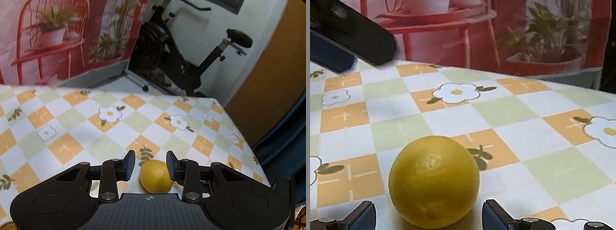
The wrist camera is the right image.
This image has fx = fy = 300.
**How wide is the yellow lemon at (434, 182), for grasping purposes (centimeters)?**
Looks like 5.4 centimeters.

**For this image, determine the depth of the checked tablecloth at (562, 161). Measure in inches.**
Somewhere near 9.0 inches.

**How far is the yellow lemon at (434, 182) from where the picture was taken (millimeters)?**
The camera is 159 millimeters from the yellow lemon at (434, 182).

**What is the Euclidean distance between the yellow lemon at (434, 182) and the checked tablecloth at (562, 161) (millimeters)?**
Straight line: 127 millimeters.

